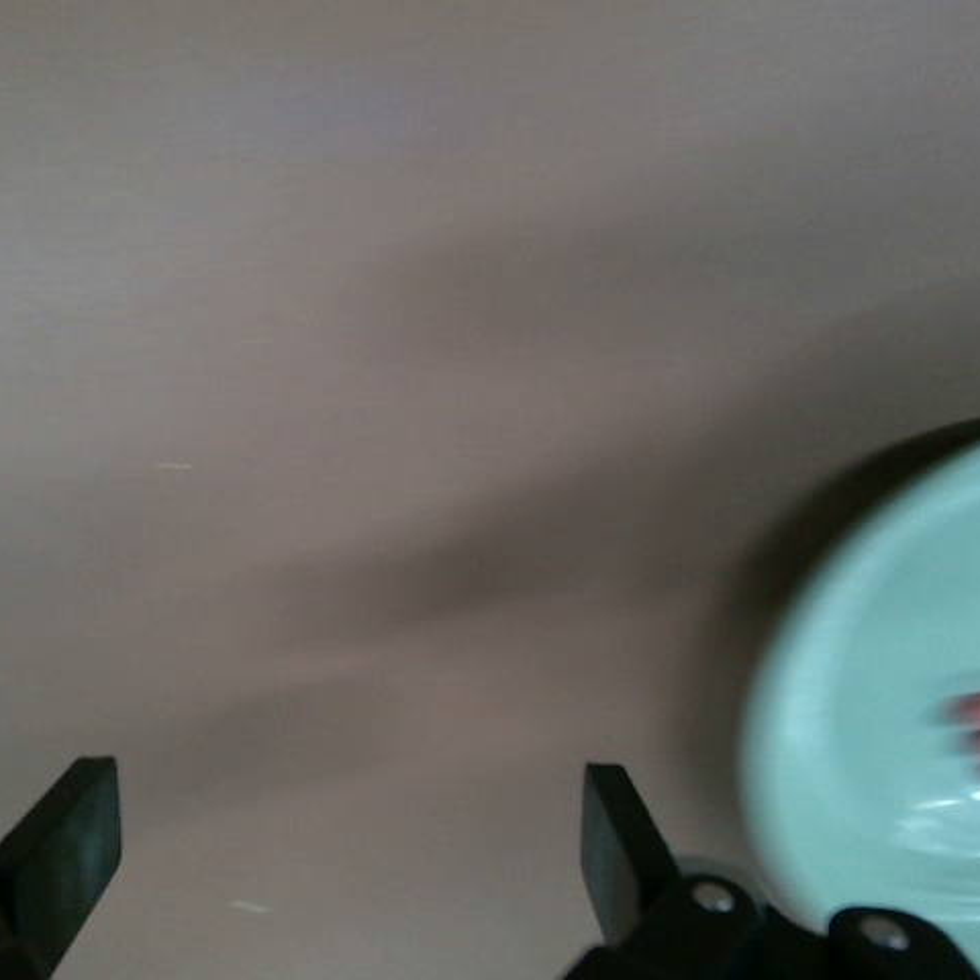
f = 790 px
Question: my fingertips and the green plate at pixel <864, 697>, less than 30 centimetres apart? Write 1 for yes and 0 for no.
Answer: 1

